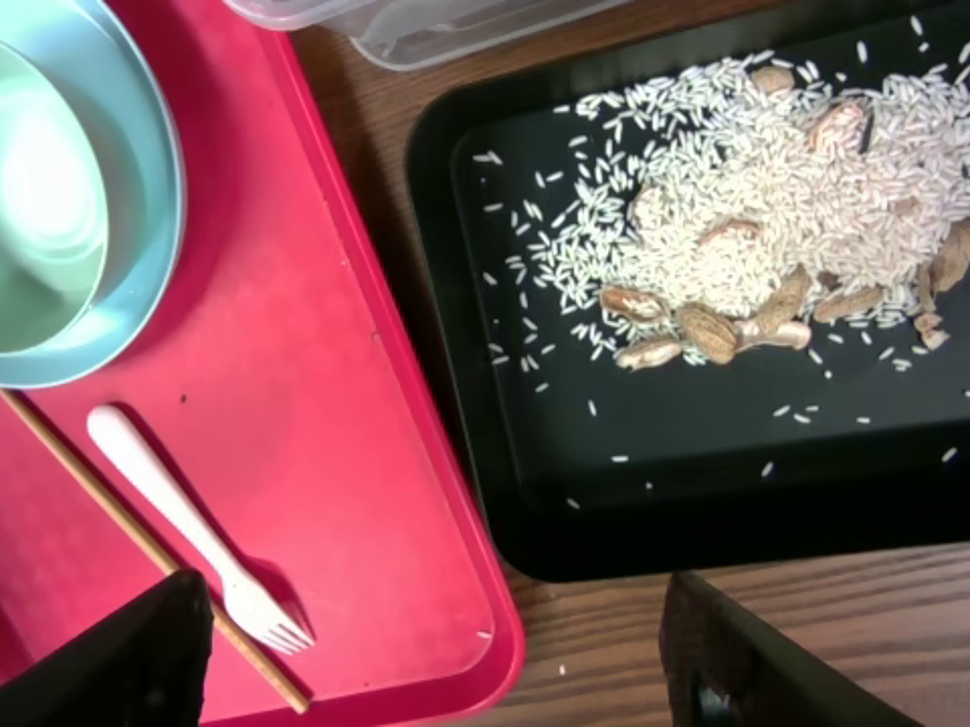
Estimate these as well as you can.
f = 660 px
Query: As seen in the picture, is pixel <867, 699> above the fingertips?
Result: No.
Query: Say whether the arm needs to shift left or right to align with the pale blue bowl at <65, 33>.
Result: The pale blue bowl at <65, 33>? left.
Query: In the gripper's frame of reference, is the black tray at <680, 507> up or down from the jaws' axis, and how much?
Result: The gripper's vertical error to the black tray at <680, 507>, expressed in its own frame, is 10.0 cm down.
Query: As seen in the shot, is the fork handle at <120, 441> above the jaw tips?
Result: Yes.
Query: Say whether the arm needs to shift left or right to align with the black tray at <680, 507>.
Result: The black tray at <680, 507>? right.
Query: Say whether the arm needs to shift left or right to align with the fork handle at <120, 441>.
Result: The fork handle at <120, 441>? left.
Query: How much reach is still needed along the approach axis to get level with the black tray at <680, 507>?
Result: Around 15.5 cm to go.
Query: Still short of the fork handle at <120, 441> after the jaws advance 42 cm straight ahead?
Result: no
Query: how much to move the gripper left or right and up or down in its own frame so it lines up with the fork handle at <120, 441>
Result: The gripper should go 14.9 cm to the left and 9.1 cm down.
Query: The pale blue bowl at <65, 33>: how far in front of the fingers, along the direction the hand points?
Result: Around 20.8 cm to go.
